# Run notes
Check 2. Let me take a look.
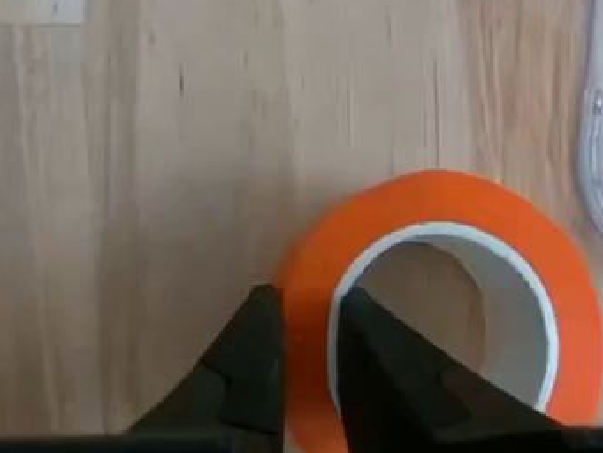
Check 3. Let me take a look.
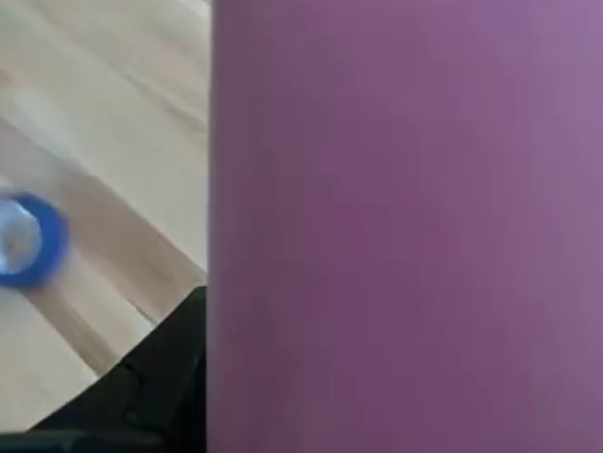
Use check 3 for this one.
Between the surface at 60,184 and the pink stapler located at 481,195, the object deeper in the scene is the surface at 60,184.
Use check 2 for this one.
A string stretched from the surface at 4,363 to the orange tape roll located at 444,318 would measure 94 mm.
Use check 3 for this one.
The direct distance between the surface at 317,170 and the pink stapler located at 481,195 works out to 14 mm.
